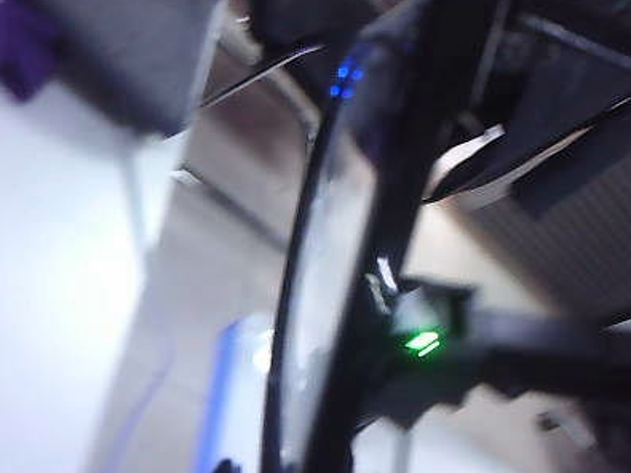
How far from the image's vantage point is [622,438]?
50.9 cm

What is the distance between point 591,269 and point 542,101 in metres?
1.594

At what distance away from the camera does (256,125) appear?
1867 mm

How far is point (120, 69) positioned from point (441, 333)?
0.896 ft

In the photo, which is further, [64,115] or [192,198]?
[192,198]

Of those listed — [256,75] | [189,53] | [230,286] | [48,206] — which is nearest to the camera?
[48,206]

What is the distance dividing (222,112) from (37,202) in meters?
1.359

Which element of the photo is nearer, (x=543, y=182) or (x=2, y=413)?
(x=2, y=413)

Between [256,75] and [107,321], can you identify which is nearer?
[107,321]

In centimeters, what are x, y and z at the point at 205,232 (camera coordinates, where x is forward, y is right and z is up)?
(155.1, -23.4, 0.9)

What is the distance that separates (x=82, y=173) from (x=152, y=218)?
5.9cm

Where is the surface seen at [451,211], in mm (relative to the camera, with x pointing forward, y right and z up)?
(2648, 500, 91)

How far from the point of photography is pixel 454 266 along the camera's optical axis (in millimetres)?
2561

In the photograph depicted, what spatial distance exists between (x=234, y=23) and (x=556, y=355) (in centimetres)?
147.3

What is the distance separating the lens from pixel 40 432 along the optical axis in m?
0.392

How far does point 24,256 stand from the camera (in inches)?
16.60

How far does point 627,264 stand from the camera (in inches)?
109.38

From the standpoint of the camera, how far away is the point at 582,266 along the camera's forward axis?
9.190ft

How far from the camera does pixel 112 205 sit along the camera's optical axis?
1.604 ft

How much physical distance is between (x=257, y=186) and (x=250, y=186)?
0.098ft

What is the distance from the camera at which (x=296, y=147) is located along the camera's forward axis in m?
1.991

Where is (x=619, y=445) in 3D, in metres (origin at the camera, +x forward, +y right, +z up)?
(0.516, 0.213, -0.146)

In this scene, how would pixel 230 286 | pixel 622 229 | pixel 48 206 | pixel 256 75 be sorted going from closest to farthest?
pixel 48 206 < pixel 256 75 < pixel 230 286 < pixel 622 229
